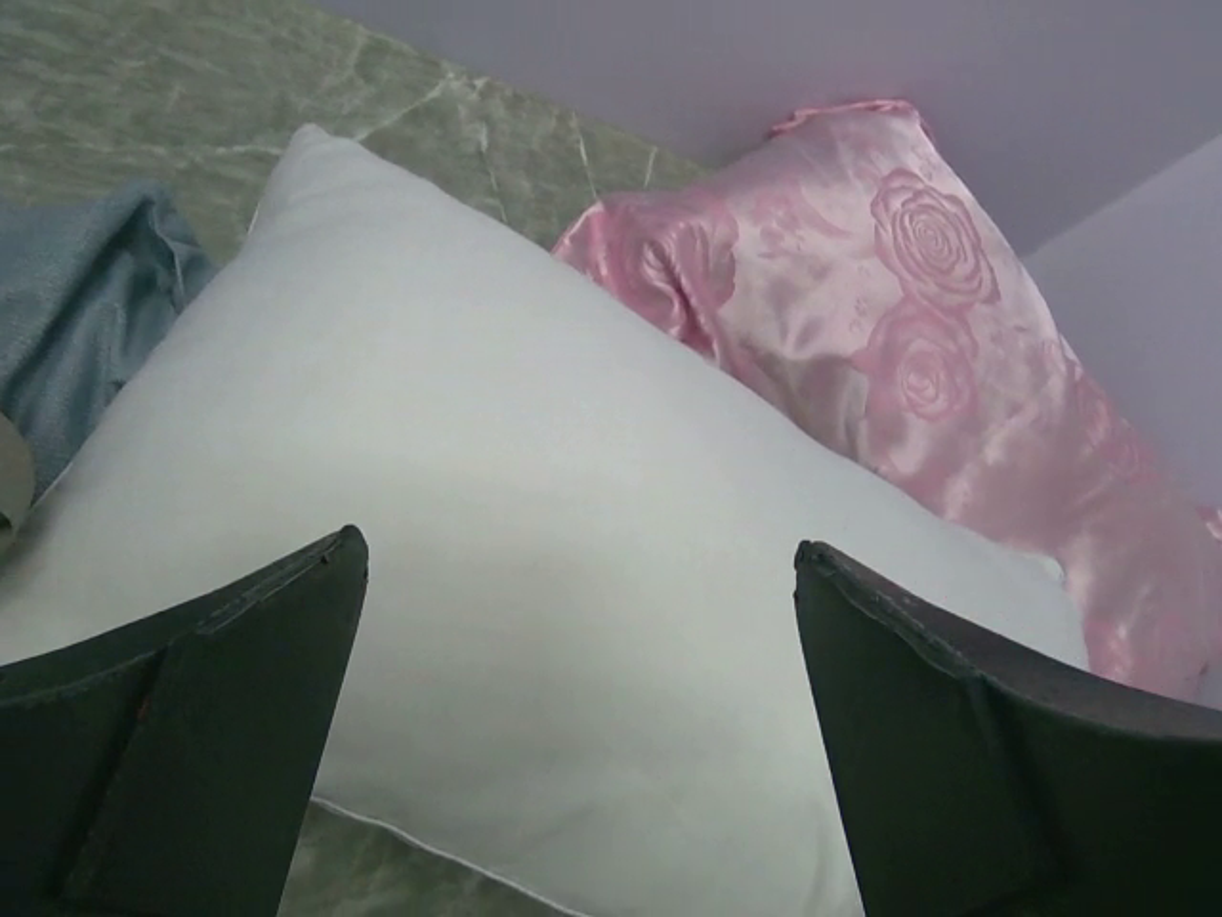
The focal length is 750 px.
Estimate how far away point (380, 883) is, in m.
0.371
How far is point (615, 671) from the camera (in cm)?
27.8
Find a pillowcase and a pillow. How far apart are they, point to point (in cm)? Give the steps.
Pillowcase: at (100, 276), depth ≈ 35.6 cm
Pillow: at (575, 711), depth ≈ 27.5 cm
Gap across the image ≈ 29.5 cm
Depth gap = 35.6 - 27.5 = 8.1 cm
Straight-line distance = sqrt(gap across the image^2 + depth gap^2) = sqrt(29.5^2 + 8.1^2) = 30.6 cm
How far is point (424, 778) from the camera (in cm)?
27.1
